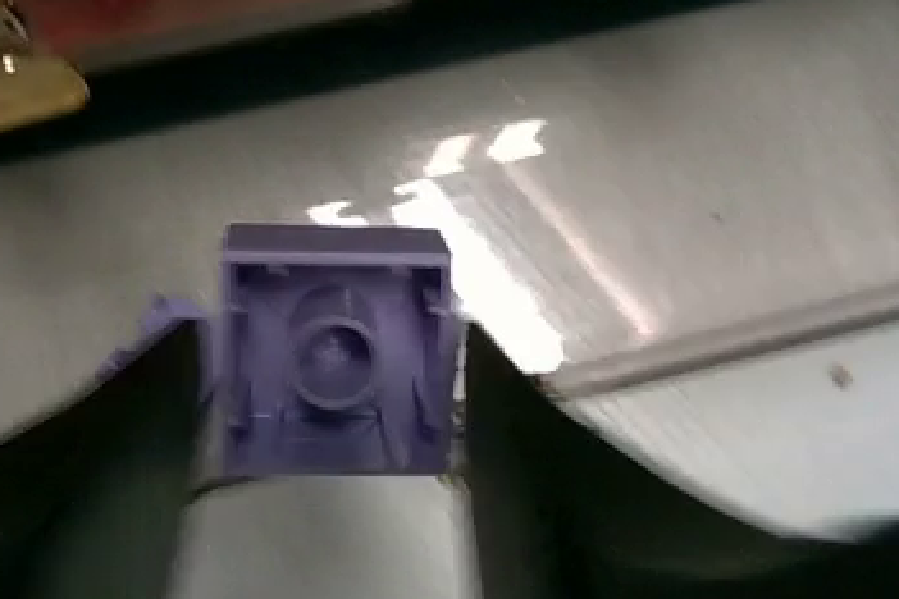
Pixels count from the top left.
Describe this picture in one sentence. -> A small, hollow, square plastic block is held between two dark gripper fingers above a shiny surface with bright reflections.
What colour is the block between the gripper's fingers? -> The block is purple.
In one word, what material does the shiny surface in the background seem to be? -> Metal
